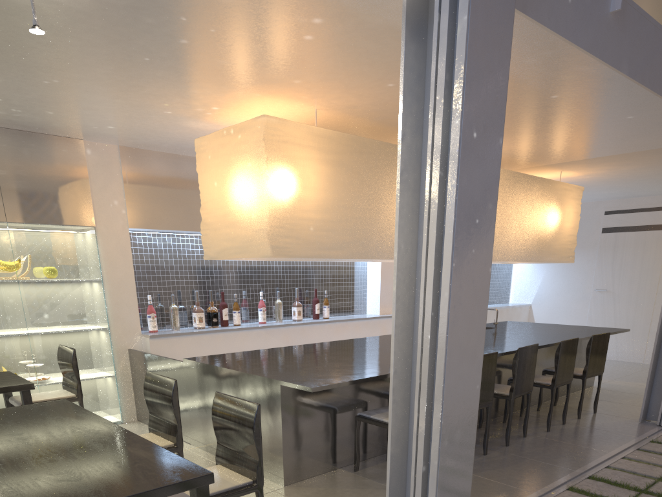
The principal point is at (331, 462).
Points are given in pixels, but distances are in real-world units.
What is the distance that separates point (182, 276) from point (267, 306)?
57 centimetres

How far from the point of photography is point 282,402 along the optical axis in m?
1.75

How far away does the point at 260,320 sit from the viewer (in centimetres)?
307

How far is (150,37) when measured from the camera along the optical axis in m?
1.26

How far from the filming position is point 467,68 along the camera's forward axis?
98 centimetres

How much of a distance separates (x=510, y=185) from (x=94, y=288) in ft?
6.71

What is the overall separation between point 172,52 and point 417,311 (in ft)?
3.01

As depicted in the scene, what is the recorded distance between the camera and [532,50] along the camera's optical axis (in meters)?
1.34

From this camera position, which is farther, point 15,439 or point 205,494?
point 15,439

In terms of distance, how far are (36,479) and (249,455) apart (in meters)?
0.46

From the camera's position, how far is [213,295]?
2.94 meters

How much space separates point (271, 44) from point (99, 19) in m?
0.39

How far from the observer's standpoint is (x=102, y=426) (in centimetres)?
141

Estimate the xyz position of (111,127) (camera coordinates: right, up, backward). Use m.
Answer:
(-0.84, 1.28, -2.03)

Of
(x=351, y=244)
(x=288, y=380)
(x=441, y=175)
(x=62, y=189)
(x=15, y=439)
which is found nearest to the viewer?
(x=441, y=175)

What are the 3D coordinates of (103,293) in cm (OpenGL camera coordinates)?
(-104, 77, -242)

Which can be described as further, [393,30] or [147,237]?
[147,237]

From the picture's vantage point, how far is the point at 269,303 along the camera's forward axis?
126 inches

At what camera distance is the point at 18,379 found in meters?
2.03

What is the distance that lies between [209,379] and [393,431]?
99cm

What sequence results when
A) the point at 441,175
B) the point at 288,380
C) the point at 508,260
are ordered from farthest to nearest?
1. the point at 508,260
2. the point at 288,380
3. the point at 441,175

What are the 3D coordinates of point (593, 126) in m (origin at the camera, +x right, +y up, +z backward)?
(1.01, 1.30, -2.05)

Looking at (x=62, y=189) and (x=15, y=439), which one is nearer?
(x=15, y=439)
